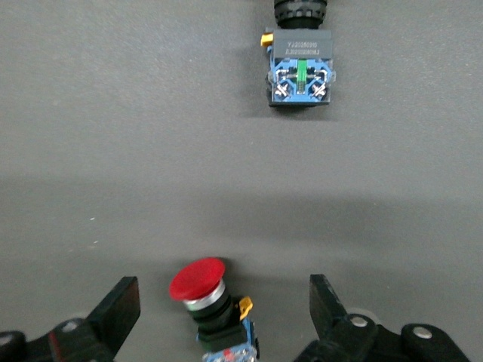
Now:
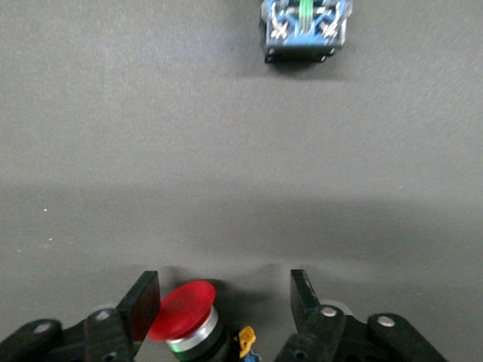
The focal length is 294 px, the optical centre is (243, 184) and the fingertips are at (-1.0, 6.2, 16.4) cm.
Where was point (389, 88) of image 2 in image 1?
[368, 126]
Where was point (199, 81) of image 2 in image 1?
[215, 119]
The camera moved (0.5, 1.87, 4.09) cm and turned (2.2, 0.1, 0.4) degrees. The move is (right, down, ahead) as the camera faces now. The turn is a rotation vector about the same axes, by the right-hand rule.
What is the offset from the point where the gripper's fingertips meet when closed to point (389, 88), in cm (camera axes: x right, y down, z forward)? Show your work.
In image 1: (368, 126)
Lens distortion: small
Corrected for the turn = (368, 126) rotated by (-2.2, -0.1, -0.4) degrees = (366, 137)
Parallax in y = 137 − 88 = 49 px
Pixels from centre = 137 − 184 = -47 px
Depth = (focal length × move down − pixels from centre × move ahead) / parallax = (294 × 1.87 − (-47) × 4.09) / 49 = (549.78 − (-192.23)) / 49 = 742.01 / 49 = 15.1 cm
Right of the camera = (x − centre x) × depth / focal length = (389 − 243) × 15.1 / 294 = 7.5 cm
Down from the camera = (y − centre y) × depth / focal length = (88 − 184) × 15.1 / 294 = -4.9 cm
Offset = (right, down, depth) − fingertips = (7.5, -4.9, 15.1) − (-1.0, 6.2, 16.4) = (8.5, -11.1, -1.3) cm
Between the fingers? no
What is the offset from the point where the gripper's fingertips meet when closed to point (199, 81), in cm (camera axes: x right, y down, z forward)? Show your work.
In image 1: (215, 119)
Lens distortion: small
Corrected for the turn = (215, 119) rotated by (-2.2, -0.1, -0.4) degrees = (214, 131)
Parallax in y = 131 − 81 = 50 px
Pixels from centre = 131 − 184 = -53 px
Depth = (focal length × move down − pixels from centre × move ahead) / parallax = (294 × 1.87 − (-53) × 4.09) / 50 = (549.78 − (-216.77)) / 50 = 766.55 / 50 = 15.3 cm
Right of the camera = (x − centre x) × depth / focal length = (199 − 243) × 15.3 / 294 = -2.3 cm
Down from the camera = (y − centre y) × depth / focal length = (81 − 184) × 15.3 / 294 = -5.4 cm
Offset = (right, down, depth) − fingertips = (-2.3, -5.4, 15.3) − (-1.0, 6.2, 16.4) = (-1.3, -11.6, -1.1) cm
Between the fingers? no
